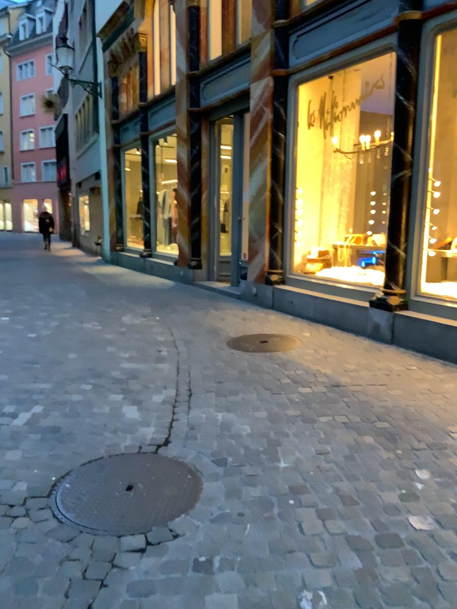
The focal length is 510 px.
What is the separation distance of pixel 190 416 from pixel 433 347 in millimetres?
2405

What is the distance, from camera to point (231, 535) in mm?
2105

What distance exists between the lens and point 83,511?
2.29 metres

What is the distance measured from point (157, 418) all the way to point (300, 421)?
2.99 ft

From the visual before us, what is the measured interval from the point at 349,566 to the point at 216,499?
70 centimetres

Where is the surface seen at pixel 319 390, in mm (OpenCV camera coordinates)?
(670, 677, 3729)

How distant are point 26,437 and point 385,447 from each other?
2052mm

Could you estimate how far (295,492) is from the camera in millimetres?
2416

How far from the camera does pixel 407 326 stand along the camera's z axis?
4793 millimetres

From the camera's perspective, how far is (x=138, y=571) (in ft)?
6.26

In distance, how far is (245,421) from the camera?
10.6ft

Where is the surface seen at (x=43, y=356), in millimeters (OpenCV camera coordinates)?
(-1611, 515, 4438)

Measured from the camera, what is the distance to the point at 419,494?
7.77 feet

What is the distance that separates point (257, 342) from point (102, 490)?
2.66 metres

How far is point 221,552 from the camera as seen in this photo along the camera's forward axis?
2.00 metres

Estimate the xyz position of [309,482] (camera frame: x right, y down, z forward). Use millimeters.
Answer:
(401, 908, 2494)

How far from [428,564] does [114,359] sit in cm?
309

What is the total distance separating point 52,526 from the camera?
2178 millimetres
